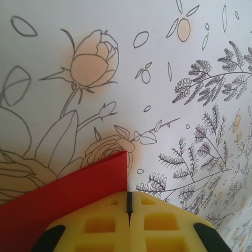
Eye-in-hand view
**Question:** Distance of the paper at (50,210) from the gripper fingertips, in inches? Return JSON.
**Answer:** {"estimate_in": 1.5}

